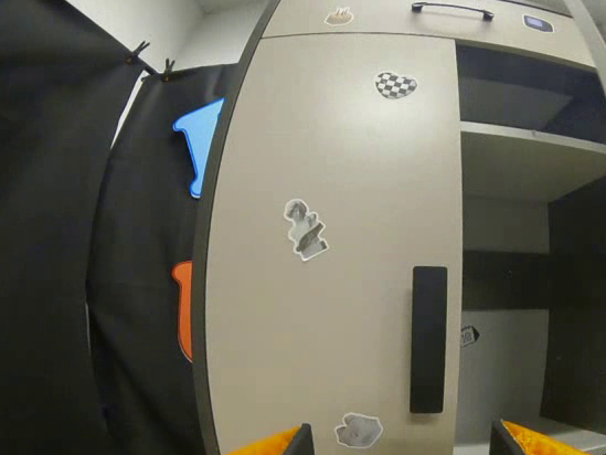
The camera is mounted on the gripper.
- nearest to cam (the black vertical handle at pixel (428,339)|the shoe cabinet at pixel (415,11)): black vertical handle
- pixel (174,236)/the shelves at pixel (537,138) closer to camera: shelves at pixel (537,138)
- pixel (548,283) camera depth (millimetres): 514
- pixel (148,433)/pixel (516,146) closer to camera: pixel (516,146)
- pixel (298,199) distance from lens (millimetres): 331
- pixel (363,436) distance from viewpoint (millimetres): 273
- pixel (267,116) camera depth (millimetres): 358
